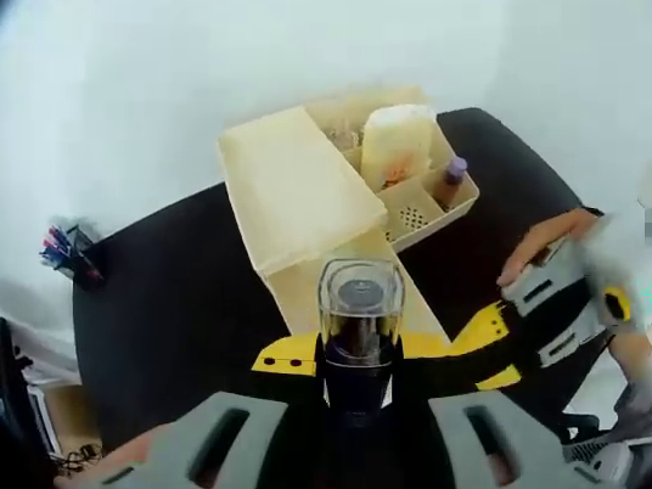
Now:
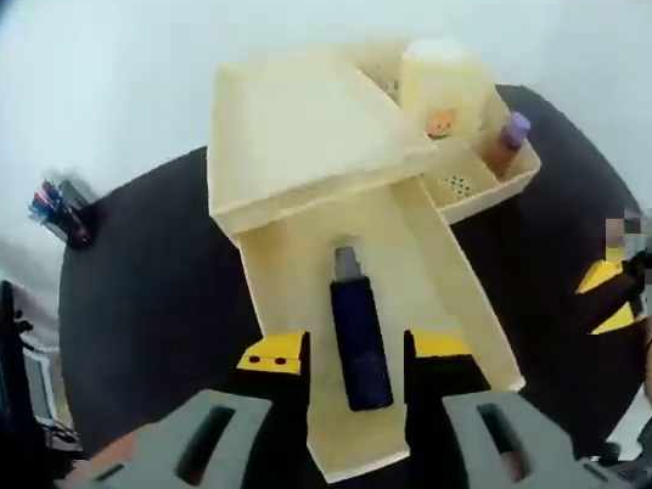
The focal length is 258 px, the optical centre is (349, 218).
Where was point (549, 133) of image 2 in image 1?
[497, 151]
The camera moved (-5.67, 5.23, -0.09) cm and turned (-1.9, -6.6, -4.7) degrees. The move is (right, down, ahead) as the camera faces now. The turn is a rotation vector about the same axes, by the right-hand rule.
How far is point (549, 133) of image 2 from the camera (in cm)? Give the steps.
Same point in image 1: (497, 151)
Lens distortion: too large to triangulate
Depth by eye ≈ 41.0 cm
